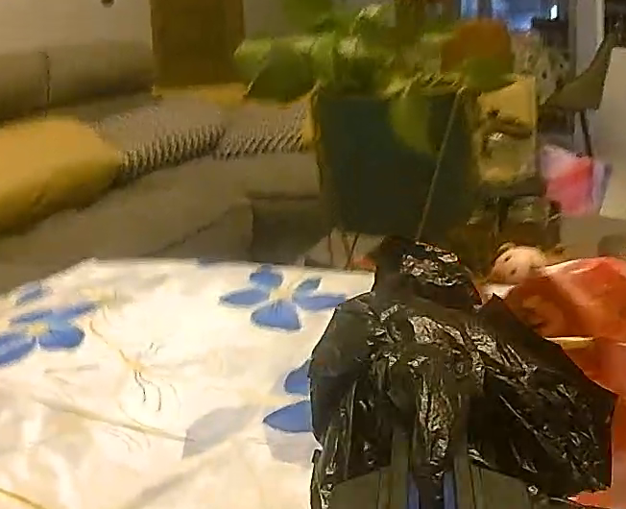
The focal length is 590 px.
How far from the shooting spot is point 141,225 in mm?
1367

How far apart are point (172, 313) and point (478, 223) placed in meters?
0.555

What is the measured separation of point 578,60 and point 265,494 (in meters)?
4.762

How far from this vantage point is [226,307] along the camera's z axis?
447 millimetres

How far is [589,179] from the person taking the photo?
1.939 m

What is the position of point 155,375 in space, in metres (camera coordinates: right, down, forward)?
(-0.096, 0.070, 0.341)

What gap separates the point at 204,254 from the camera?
144.3 cm

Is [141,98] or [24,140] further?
[141,98]

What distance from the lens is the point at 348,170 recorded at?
61.1cm

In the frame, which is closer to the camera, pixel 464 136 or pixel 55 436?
pixel 55 436

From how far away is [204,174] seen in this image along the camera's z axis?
1871mm

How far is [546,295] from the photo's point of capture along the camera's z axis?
26.0cm

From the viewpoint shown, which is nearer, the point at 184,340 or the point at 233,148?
the point at 184,340

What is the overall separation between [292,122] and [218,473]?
192.7 centimetres

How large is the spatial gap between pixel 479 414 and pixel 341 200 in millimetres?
513

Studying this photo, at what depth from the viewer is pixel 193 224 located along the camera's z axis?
1.430m

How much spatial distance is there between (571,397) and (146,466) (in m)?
0.206

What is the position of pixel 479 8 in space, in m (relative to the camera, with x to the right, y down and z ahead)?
(1.285, -2.039, 4.438)

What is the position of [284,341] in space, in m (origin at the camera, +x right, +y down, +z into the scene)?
(-0.019, 0.057, 0.392)

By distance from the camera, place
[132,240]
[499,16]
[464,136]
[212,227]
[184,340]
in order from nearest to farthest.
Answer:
1. [184,340]
2. [464,136]
3. [132,240]
4. [212,227]
5. [499,16]

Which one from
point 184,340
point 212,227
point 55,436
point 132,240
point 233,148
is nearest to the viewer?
point 55,436

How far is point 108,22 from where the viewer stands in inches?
93.89

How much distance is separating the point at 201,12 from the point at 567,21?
2.887 meters
